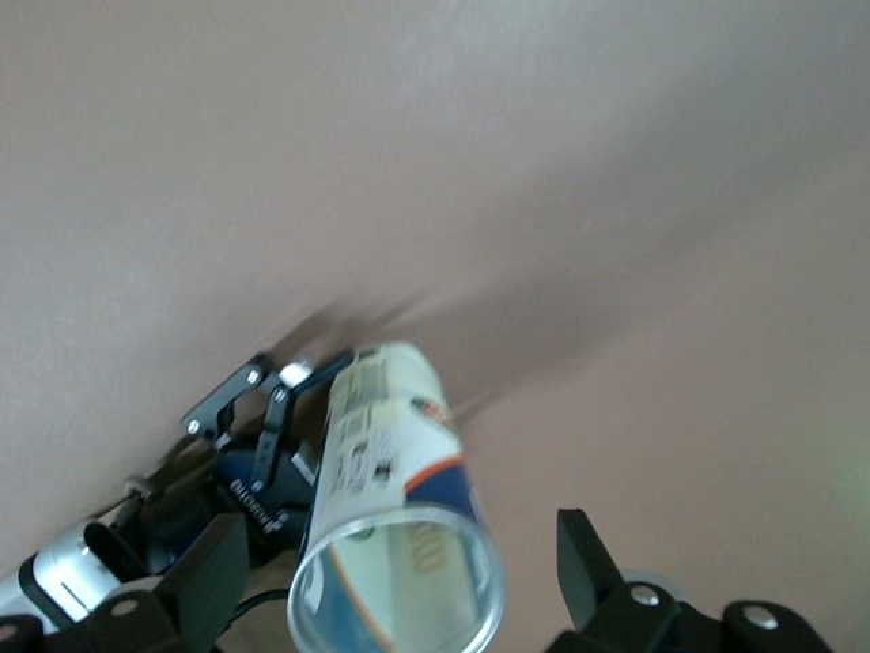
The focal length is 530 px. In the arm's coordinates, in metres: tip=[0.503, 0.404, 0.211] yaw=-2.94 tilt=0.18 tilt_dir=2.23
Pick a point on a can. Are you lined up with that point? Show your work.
Can: pixel (400, 574)
Spot straight below the gripper: (397, 384)
Gap right in the image ≈ -0.002 m
Gap up in the image ≈ -0.054 m
Image right, in the arm's axes = (cos(yaw), sin(yaw)) = (cos(-2.94), sin(-2.94)) = (-0.980, -0.200)
Image up, in the arm's axes = (-sin(yaw), cos(yaw)) = (0.200, -0.980)
Move = gap right × image right + gap up × image up = -0.002 × (-0.980, -0.200) + (-0.054) × (0.200, -0.980) = (-0.009, 0.053) m
Goal = tip + move = (0.503, 0.404) + (-0.009, 0.053) = (0.494, 0.457) m
Distance to move = √((-0.009)² + 0.053²) = 0.054 m
Lined up (within 0.02 m)? 0.054 ≥ 0.02, so no
